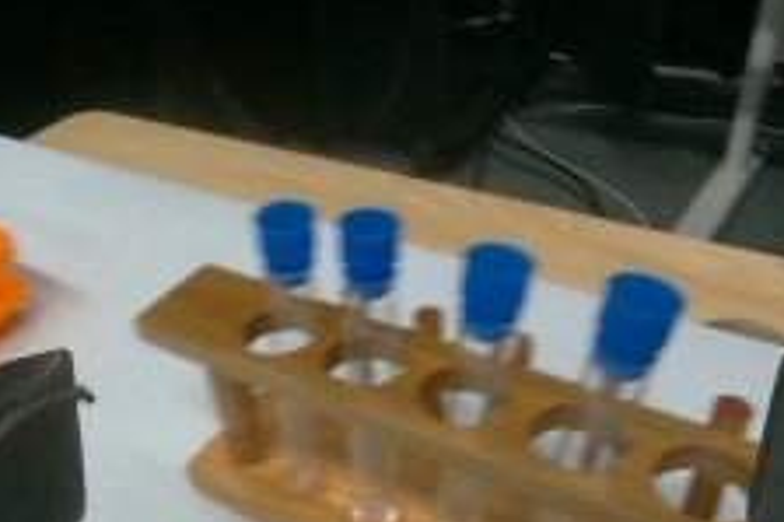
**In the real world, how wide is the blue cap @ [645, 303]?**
0.5 in.

